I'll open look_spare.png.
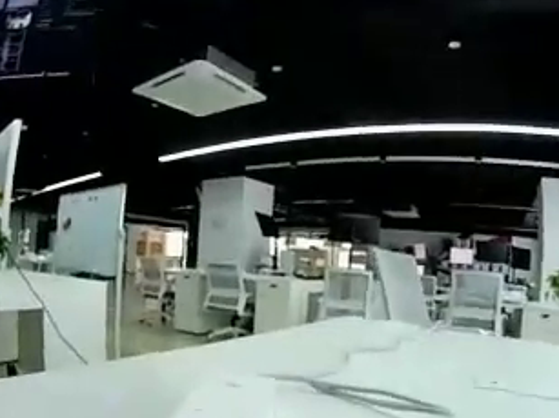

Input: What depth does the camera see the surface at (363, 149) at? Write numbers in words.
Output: five hundred forty-six centimetres
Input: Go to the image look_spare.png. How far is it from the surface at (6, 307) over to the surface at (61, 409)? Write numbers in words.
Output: one hundred fifty-six centimetres
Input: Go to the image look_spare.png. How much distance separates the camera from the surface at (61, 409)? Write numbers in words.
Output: twenty-eight centimetres
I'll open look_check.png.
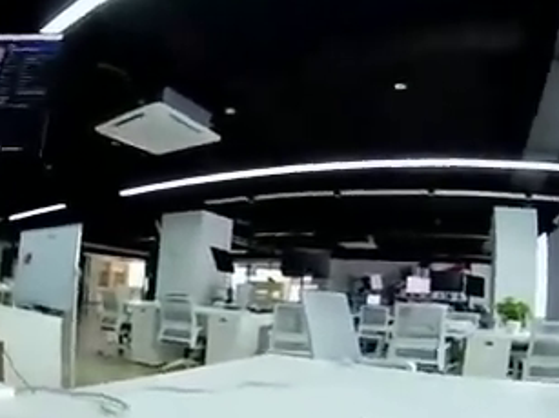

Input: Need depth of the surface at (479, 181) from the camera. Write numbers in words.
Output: four hundred seventy centimetres
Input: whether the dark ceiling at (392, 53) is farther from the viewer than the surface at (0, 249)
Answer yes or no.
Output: no
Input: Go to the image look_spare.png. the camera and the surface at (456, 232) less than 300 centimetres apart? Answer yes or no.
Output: no
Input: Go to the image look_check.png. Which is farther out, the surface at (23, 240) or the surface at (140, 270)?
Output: the surface at (140, 270)
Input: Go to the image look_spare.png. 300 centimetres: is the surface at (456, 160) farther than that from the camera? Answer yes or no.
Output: yes
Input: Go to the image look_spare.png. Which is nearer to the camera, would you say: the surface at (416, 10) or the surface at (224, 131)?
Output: the surface at (416, 10)
